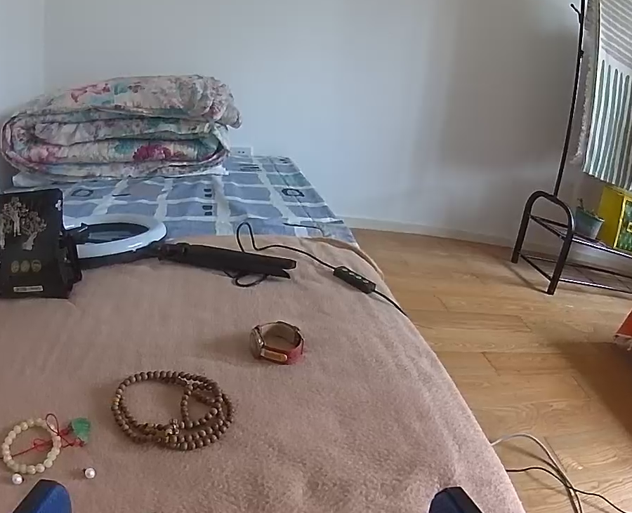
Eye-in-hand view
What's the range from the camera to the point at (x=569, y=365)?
Estimated at 117.8 cm.
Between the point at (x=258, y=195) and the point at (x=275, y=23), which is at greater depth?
The point at (x=275, y=23) is more distant.
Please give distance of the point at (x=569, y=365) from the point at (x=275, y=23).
roughly 162.6 cm
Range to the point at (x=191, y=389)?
37.3 cm from the camera.
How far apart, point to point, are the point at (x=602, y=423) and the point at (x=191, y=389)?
roughly 110.6 cm
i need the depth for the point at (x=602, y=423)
It's roughly 93.0 cm from the lens.
